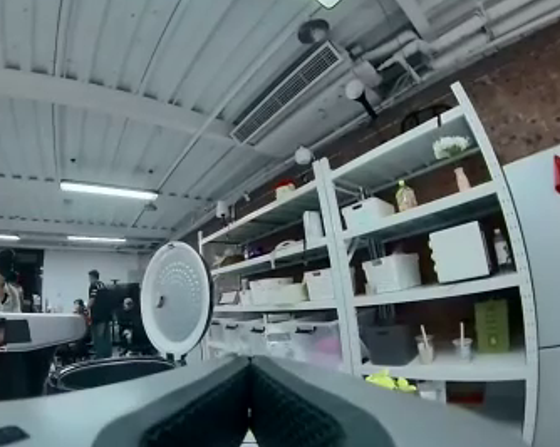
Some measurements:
> Estimate the distance between the camera and the point at (155, 17). [meters]
1.29 metres, roughly.
> Estimate the distance between the camera and the point at (466, 193). [meters]
1.08 metres, roughly.
> Estimate the distance between the camera and the point at (185, 184). [meters]
3.68 metres, roughly.
> Estimate the distance between the camera and the point at (86, 97). [meters]
1.57 metres, roughly.
> Estimate the distance between the camera and the point at (116, 201). [meters]
3.75 metres, roughly.
> Estimate the distance between the camera and the point at (255, 350). [meters]
1.98 metres, roughly.
> Guess how far the point at (384, 263) is from the lens. [meters]
The depth is 1.48 metres.
